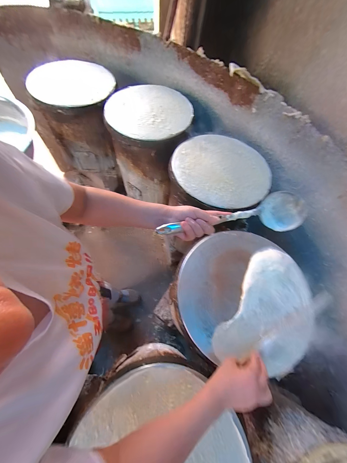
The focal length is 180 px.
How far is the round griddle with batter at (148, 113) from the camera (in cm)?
80.5
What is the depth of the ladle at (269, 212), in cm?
42.2
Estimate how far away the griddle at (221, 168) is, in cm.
69.9
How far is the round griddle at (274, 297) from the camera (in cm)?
50.6
